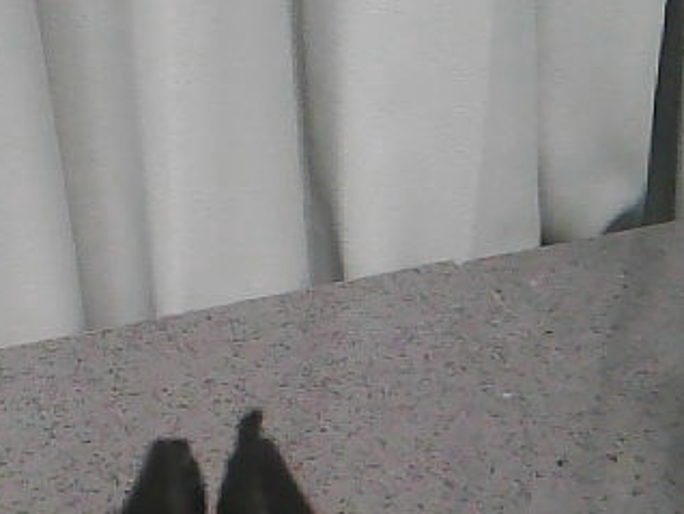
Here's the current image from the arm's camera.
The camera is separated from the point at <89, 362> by 53 centimetres.
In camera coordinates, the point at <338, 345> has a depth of 56 centimetres.
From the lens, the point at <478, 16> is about 56 centimetres away.
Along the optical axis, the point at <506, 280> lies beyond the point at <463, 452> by 14 centimetres.
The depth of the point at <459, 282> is 62 centimetres.
